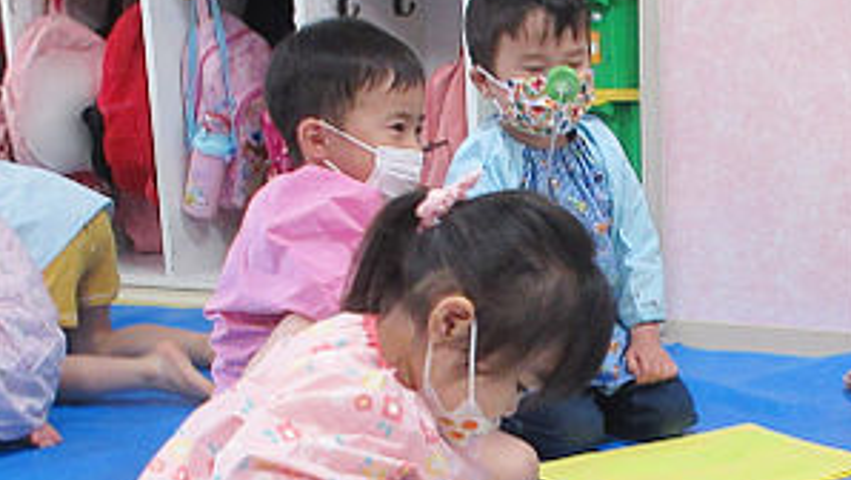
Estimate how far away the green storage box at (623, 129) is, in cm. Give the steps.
Endpoints: (592, 108), (643, 178)
Actual size ≈ 16.0 cm
Apparent size = √((643 - 592)² + (178 - 108)²) = 87 px
Focal length ≈ 1540 px
Distance from the camera = focal length · actual size / apparent size = 1540 · 16.0 / 87 = 283.2 cm
